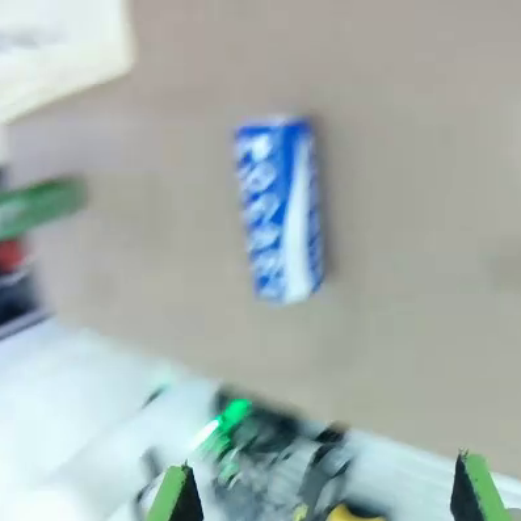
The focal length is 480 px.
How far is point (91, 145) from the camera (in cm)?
51.8
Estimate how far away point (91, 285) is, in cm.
65.8
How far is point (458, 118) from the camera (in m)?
0.280
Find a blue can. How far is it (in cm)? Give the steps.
Pixel: (280, 211)
Opposite edges: (272, 117), (291, 303)
Apparent size = sqrt((291 - 272)^2 + (303 - 117)^2) = 187 px
Physical size ≈ 14.2 cm
Depth = focal length * physical size / apparent size = 480 * 14.2 / 187 = 36.4 cm
